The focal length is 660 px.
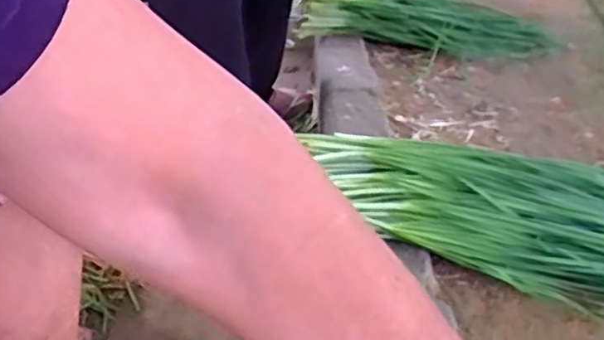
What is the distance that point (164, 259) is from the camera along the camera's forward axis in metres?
0.212

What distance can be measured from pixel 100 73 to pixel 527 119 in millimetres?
868

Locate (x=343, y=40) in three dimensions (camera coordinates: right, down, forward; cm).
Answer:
(7.3, -23.3, 120.2)

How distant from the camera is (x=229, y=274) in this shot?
0.214 metres

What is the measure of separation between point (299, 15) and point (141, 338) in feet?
2.265

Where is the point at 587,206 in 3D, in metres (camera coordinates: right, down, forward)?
(0.279, 0.036, 0.659)

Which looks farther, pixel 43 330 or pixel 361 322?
pixel 43 330

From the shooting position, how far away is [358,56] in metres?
1.142

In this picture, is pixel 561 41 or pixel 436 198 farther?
pixel 561 41

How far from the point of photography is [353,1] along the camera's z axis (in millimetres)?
1188

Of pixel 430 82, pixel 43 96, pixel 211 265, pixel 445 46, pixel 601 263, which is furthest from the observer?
pixel 445 46

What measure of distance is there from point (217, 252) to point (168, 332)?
0.553 m

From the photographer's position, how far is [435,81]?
3.560ft

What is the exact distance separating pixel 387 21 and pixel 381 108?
25.9cm

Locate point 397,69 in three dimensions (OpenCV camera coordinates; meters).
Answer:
(0.167, -0.176, 1.169)

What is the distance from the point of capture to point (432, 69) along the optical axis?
112.5 cm

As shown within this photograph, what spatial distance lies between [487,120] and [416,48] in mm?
271

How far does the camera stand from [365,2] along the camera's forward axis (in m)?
1.187

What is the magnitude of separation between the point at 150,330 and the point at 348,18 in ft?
2.238

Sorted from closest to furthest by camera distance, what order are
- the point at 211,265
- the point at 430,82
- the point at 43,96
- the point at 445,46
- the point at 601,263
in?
the point at 43,96, the point at 211,265, the point at 601,263, the point at 430,82, the point at 445,46

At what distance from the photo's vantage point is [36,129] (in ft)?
0.552

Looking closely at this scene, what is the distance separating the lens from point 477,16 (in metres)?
1.191

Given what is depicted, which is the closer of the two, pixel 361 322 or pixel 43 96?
pixel 43 96
